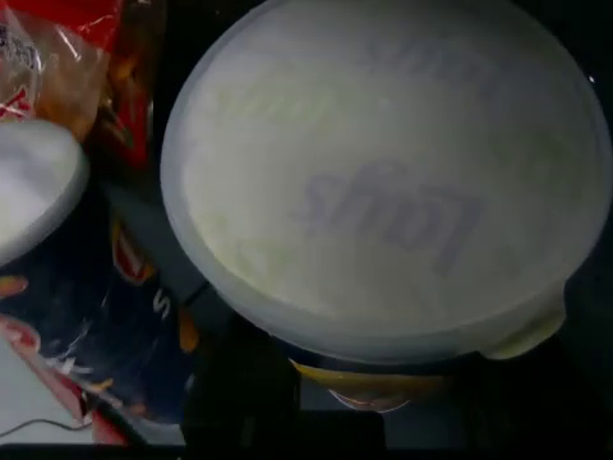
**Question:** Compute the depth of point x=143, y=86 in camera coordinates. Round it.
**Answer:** 0.42 m

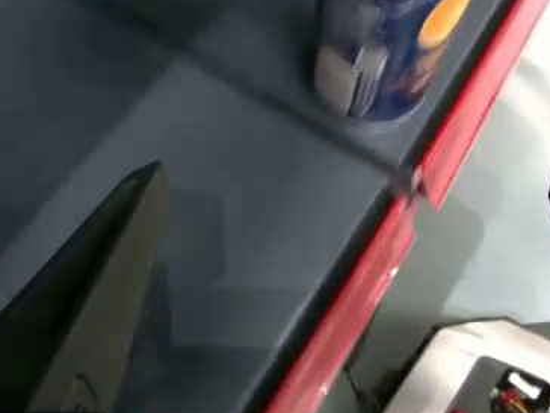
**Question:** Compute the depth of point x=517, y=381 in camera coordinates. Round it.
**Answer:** 0.93 m

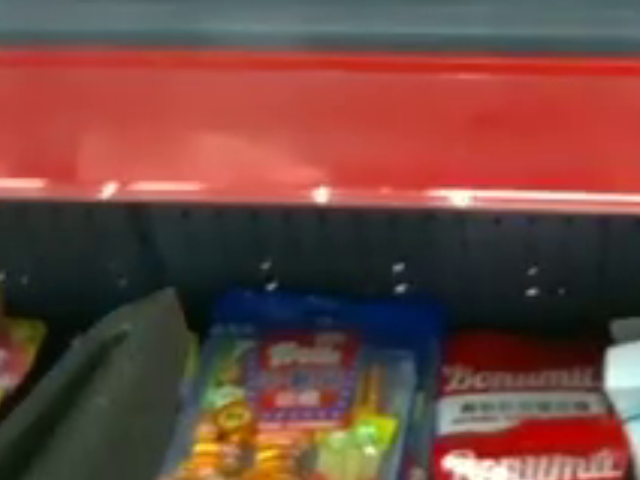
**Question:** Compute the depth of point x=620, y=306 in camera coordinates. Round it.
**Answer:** 0.71 m

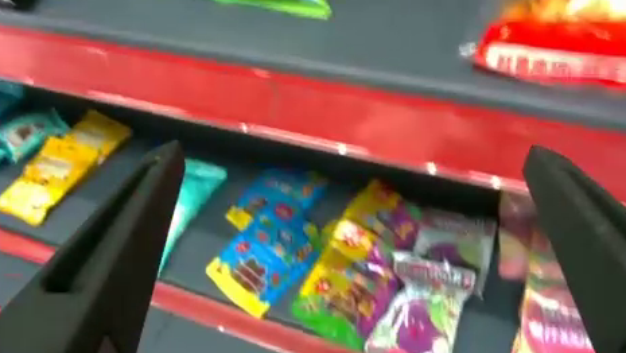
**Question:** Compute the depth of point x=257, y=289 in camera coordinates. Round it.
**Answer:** 0.59 m

